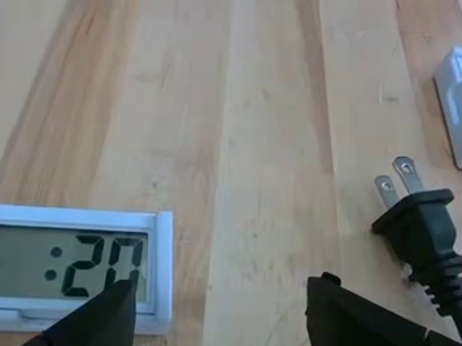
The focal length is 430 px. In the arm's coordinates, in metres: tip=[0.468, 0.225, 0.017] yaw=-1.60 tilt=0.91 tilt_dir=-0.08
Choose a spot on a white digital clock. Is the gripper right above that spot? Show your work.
White digital clock: at (34, 258)
Where the gripper would land: (219, 335)
Error right in the image ~ -0.054 m
Error up in the image ~ 0.015 m
Image right, in the arm's axes = (cos(yaw), sin(yaw)) = (cos(-1.60), sin(-1.60)) = (-0.029, -1.000)
Image up, in the arm's axes = (-sin(yaw), cos(yaw)) = (1.000, -0.029)
Move = error right * image right + error up * image up = -0.054 * (-0.029, -1.000) + 0.015 * (1.000, -0.029) = (0.017, 0.054) m
New position = tip + move = (0.468, 0.225) + (0.017, 0.054) = (0.485, 0.279) m
Length of the move = sqrt(0.017**2 + 0.054**2) = 0.057 m
Lined up (within 0.02 m)? 0.057 >= 0.02, so no
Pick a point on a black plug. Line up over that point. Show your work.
Black plug: at (415, 224)
Where the gripper would land: (219, 335)
Error right in the image ~ 0.064 m
Error up in the image ~ 0.034 m
Image right, in the arm's axes = (cos(yaw), sin(yaw)) = (cos(-1.60), sin(-1.60)) = (-0.029, -1.000)
Image up, in the arm's axes = (-sin(yaw), cos(yaw)) = (1.000, -0.029)
Move = error right * image right + error up * image up = 0.064 * (-0.029, -1.000) + 0.034 * (1.000, -0.029) = (0.032, -0.065) m
New position = tip + move = (0.468, 0.225) + (0.032, -0.065) = (0.500, 0.160) m
Length of the move = sqrt(0.032**2 + (-0.065)**2) = 0.072 m
Lined up to begin with (within 0.02 m)? 0.072 >= 0.02, so no
